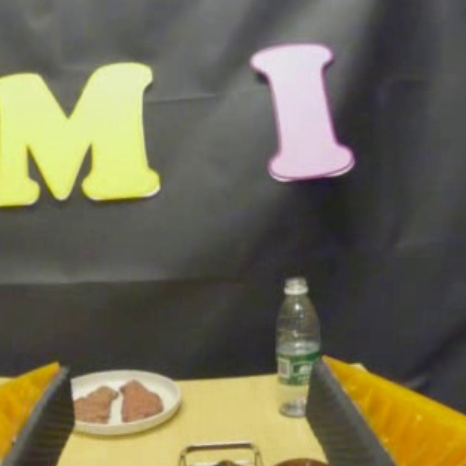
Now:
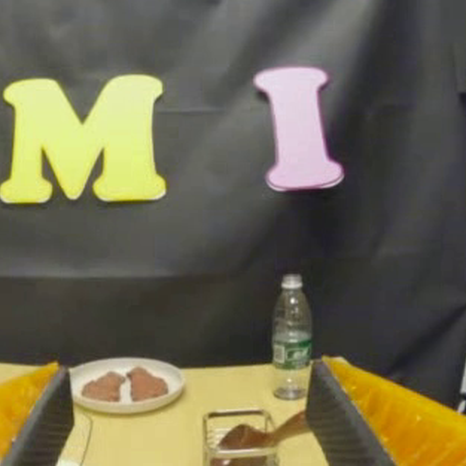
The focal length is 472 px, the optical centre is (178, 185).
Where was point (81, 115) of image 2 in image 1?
[66, 109]
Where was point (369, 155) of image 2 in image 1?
[383, 138]
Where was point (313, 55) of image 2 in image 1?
[315, 32]
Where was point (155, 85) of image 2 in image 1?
[144, 73]
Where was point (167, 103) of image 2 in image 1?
[158, 91]
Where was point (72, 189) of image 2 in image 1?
[60, 189]
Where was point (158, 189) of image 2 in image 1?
[152, 185]
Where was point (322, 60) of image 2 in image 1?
[325, 36]
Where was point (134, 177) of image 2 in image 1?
[126, 173]
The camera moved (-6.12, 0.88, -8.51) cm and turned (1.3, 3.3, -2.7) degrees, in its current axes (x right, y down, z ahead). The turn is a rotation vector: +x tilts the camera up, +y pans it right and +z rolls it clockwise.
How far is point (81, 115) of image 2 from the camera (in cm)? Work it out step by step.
Same point in image 1: (66, 109)
Lens distortion: too large to triangulate
Estimated depth ≈ 103.1 cm
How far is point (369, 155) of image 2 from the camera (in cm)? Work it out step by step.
Same point in image 1: (383, 138)
Lens distortion: too large to triangulate
Estimated depth ≈ 102.6 cm
